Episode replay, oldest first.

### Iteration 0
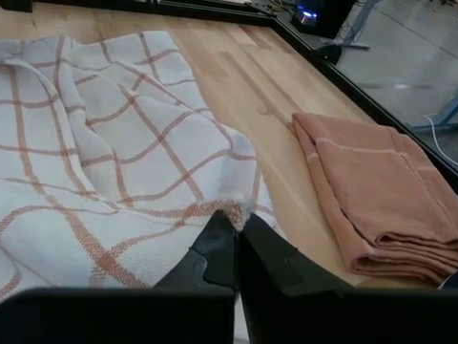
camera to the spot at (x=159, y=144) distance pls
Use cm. Looks like 28.7 cm.
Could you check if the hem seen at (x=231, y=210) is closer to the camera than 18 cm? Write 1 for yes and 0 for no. 1
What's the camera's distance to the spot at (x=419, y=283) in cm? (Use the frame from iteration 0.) Its depth is about 30.9 cm.

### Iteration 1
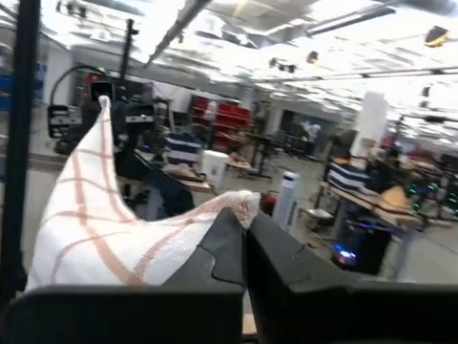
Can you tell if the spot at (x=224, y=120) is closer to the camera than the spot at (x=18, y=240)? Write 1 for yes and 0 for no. 0
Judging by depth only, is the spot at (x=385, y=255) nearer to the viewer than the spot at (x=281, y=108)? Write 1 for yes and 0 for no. 1
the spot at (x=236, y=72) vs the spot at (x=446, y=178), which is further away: the spot at (x=236, y=72)
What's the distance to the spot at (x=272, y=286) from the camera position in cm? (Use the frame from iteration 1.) It's 6.7 cm away.
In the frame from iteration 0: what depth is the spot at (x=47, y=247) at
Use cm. The depth is 16.3 cm.

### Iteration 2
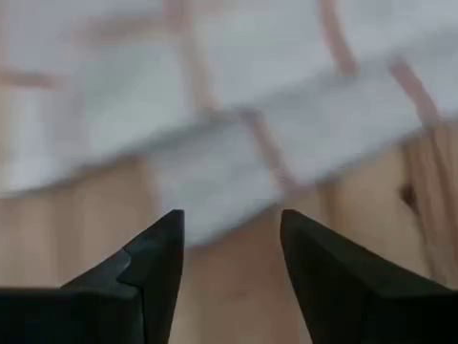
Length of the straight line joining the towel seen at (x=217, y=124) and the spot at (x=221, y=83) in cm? roughly 1.7 cm
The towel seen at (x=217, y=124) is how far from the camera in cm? Around 12.9 cm.

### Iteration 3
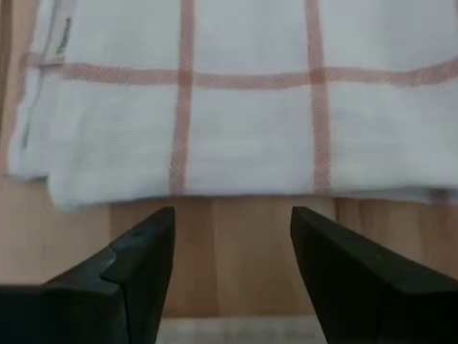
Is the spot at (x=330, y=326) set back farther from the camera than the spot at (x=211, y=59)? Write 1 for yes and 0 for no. 0
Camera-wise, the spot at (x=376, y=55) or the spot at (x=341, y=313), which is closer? The closer one is the spot at (x=341, y=313).

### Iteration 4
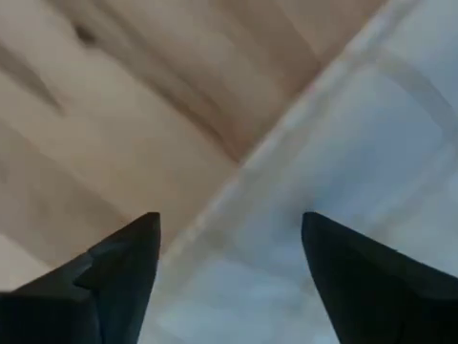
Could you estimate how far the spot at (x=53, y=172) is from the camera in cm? I'd say 13.5 cm.
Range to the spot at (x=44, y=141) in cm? It's roughly 13.1 cm from the lens.

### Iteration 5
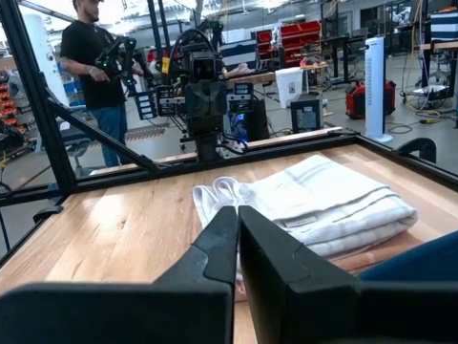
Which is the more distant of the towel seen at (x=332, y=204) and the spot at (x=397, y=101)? The spot at (x=397, y=101) is farther.
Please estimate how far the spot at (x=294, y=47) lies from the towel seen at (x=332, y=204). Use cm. They're about 383.3 cm apart.
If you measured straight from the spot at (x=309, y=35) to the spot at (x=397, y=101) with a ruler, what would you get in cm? Around 144.9 cm, point to point.
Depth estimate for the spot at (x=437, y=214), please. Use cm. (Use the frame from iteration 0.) The camera is 37.6 cm from the spot at (x=437, y=214).
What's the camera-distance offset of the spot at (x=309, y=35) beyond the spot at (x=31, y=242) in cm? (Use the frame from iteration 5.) It's 328.9 cm deeper.
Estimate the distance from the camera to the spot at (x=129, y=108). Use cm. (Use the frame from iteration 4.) Around 13.2 cm.
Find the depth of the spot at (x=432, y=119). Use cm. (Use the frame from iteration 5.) Close to 338.1 cm.
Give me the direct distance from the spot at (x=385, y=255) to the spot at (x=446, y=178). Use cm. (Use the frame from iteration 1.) Roughly 115.2 cm.
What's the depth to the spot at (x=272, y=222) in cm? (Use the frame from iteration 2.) About 12.7 cm from the camera.
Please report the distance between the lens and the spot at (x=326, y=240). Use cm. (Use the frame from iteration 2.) It's about 8.1 cm away.
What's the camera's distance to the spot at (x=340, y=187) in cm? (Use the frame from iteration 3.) Approximately 12.3 cm.
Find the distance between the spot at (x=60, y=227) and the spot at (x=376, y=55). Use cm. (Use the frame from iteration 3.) My estimate is 15.4 cm.
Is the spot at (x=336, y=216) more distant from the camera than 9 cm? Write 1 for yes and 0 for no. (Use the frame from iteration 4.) 1
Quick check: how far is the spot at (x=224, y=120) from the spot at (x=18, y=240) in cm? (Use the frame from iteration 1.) Around 471.6 cm, point to point.
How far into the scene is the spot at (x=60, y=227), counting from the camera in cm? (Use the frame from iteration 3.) Roughly 12.7 cm.
